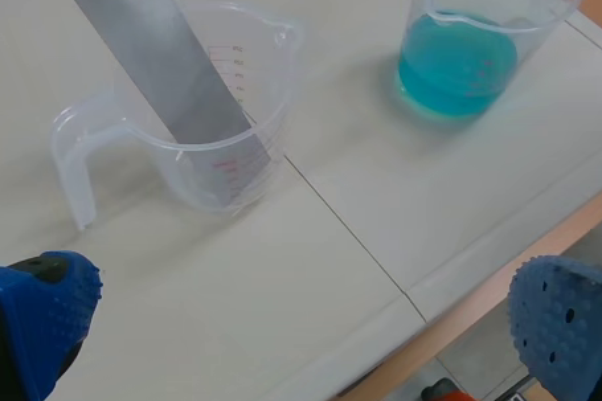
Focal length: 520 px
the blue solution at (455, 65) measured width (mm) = 70
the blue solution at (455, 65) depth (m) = 0.315
